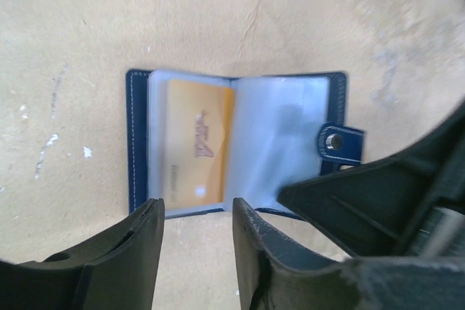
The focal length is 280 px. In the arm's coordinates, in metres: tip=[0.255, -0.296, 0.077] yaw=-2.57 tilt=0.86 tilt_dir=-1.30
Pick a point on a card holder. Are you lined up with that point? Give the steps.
Card holder: pixel (347, 151)
Spot straight below the gripper: (176, 191)
Gap right in the picture ≈ 0.087 m
Gap up in the picture ≈ 0.030 m
Picture right, in the arm's axes = (cos(yaw), sin(yaw)) = (cos(-2.57), sin(-2.57)) = (-0.841, -0.541)
Picture up, in the arm's axes = (-sin(yaw), cos(yaw)) = (0.541, -0.841)
Move = gap right × picture right + gap up × picture up = 0.087 × (-0.841, -0.541) + 0.030 × (0.541, -0.841) = (-0.057, -0.072) m
Goal = tip + move = (0.255, -0.296) + (-0.057, -0.072) = (0.198, -0.368) m
Distance to move = √((-0.057)² + (-0.072)²) = 0.092 m
Lined up (within 0.02 m)? 0.092 ≥ 0.02, so no
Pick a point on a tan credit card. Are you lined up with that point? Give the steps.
Tan credit card: pixel (199, 103)
Spot straight below the gripper: (176, 191)
Gap right in the picture ≈ 0.014 m
Gap up in the picture ≈ 0.062 m
Picture right, in the arm's axes = (cos(yaw), sin(yaw)) = (cos(-2.57), sin(-2.57)) = (-0.841, -0.541)
Picture up, in the arm's axes = (-sin(yaw), cos(yaw)) = (0.541, -0.841)
Move = gap right × picture right + gap up × picture up = 0.014 × (-0.841, -0.541) + 0.062 × (0.541, -0.841) = (0.022, -0.060) m
Goal = tip + move = (0.255, -0.296) + (0.022, -0.060) = (0.277, -0.356) m
Distance to move = √(0.022² + (-0.060)²) = 0.064 m
Lined up (within 0.02 m)? 0.064 ≥ 0.02, so no
